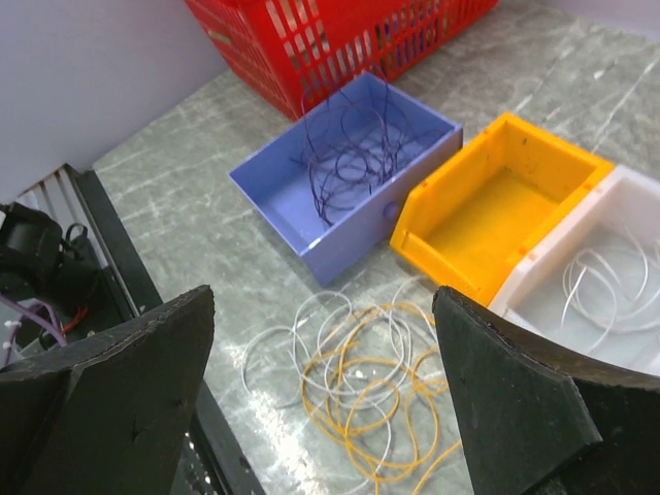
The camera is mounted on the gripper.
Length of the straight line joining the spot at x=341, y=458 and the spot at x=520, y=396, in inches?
13.0 in

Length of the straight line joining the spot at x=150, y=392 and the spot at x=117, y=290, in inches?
19.8 in

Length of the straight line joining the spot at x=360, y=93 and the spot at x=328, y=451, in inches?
16.7 in

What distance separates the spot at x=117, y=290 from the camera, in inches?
21.1 in

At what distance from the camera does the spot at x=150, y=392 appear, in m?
0.098 m

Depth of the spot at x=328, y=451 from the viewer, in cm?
37.1 cm

